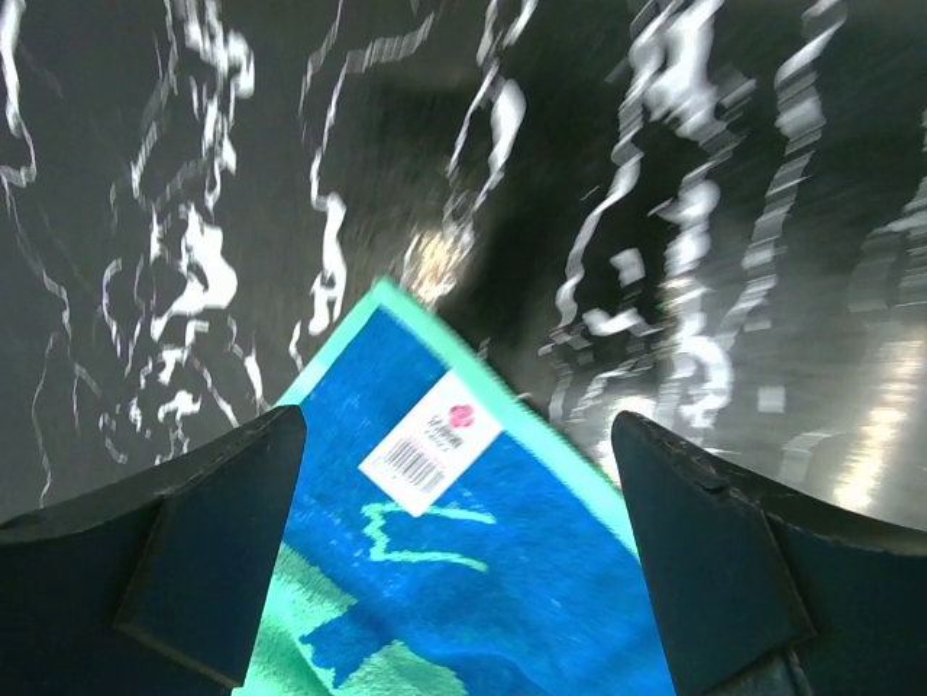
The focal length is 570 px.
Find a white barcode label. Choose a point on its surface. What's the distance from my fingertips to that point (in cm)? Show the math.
Where the fingertips would meet: at (458, 427), depth ~ 14.9 cm
White barcode label: at (432, 441), depth ~ 21.4 cm
Ahead = object depth - fingertip depth = 21.4 - 14.9 = 6.5 cm
Right of the fingertips ~ -1.1 cm
Down from the fingertips ~ 1.4 cm
Distance = sqrt(ahead**2 + right**2 + down**2) = sqrt(6.5**2 + (-1.1)**2 + 1.4**2) = 6.7 cm
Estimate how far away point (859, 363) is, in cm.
18.8
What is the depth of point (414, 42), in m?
0.19
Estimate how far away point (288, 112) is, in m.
0.20
